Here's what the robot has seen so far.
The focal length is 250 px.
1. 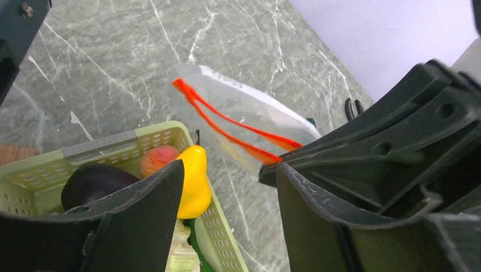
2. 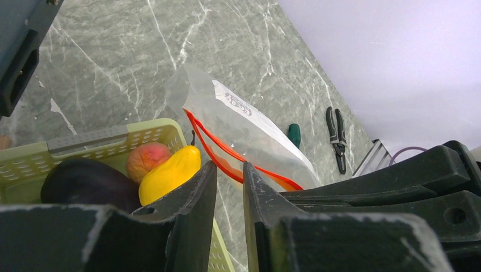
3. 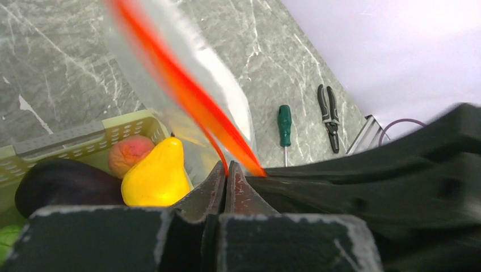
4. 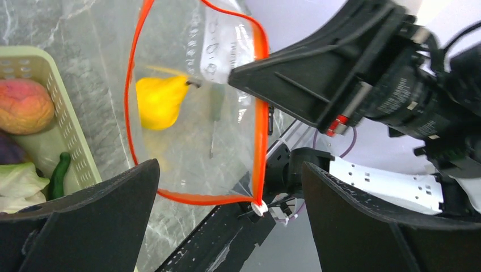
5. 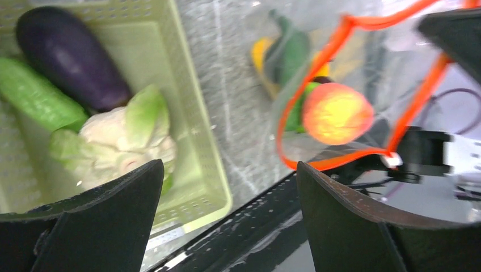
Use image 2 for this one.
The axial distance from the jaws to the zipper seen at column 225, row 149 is 14 mm.
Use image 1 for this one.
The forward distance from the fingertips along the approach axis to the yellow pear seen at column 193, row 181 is 56 mm.
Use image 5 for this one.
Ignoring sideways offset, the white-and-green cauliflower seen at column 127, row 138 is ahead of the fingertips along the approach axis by 81 mm.
